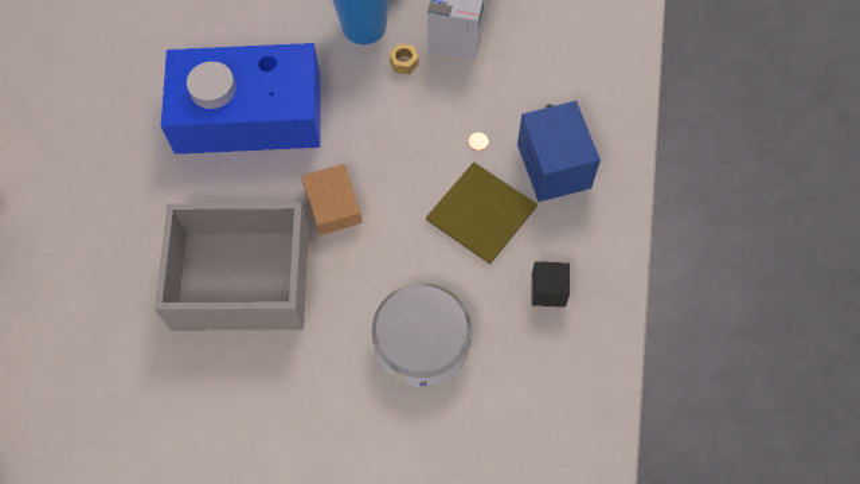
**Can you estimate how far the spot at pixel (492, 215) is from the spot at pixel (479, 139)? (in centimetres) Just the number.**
8.5

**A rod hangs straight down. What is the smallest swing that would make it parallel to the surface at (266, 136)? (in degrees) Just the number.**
0

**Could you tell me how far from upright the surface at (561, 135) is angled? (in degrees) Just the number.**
90

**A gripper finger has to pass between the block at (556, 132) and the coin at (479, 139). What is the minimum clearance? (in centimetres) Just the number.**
2.8

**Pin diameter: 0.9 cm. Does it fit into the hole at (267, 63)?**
Yes.

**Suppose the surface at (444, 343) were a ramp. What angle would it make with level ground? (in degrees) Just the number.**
0

